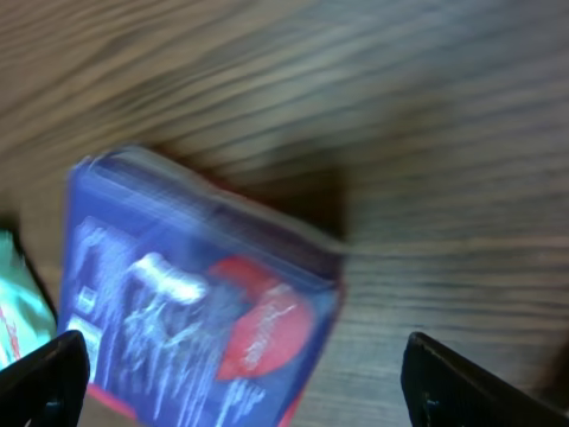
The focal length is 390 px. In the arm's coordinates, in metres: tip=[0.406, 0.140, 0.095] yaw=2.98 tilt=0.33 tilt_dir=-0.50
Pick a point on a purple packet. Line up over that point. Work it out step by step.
Purple packet: at (200, 300)
Going straight down, the gripper lands at: (285, 269)
Error right in the picture: about -0.033 m
Error up in the picture: about -0.017 m
Picture right, in the arm's axes = (cos(yaw), sin(yaw)) = (cos(2.98), sin(2.98)) = (-0.987, 0.161)
Picture up, in the arm's axes = (-sin(yaw), cos(yaw)) = (-0.161, -0.987)
Move = error right * picture right + error up * picture up = -0.033 * (-0.987, 0.161) + (-0.017) * (-0.161, -0.987) = (0.035, 0.011) m
New position = tip + move = (0.406, 0.140) + (0.035, 0.011) = (0.441, 0.151) m
Distance to move = sqrt(0.035^2 + 0.011^2) = 0.037 m
Lined up before the move (within 0.02 m)? 0.037 >= 0.02, so no
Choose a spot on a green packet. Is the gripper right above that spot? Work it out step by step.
Green packet: at (0, 313)
Going straight down, the gripper lands at: (285, 269)
Error right in the picture: about -0.190 m
Error up in the picture: about -0.078 m
Picture right, in the arm's axes = (cos(yaw), sin(yaw)) = (cos(2.98), sin(2.98)) = (-0.987, 0.161)
Picture up, in the arm's axes = (-sin(yaw), cos(yaw)) = (-0.161, -0.987)
Move = error right * picture right + error up * picture up = -0.190 * (-0.987, 0.161) + (-0.078) * (-0.161, -0.987) = (0.200, 0.046) m
New position = tip + move = (0.406, 0.140) + (0.200, 0.046) = (0.606, 0.186) m
Distance to move = sqrt(0.200^2 + 0.046^2) = 0.205 m
Lined up (within 0.02 m)? 0.205 >= 0.02, so no
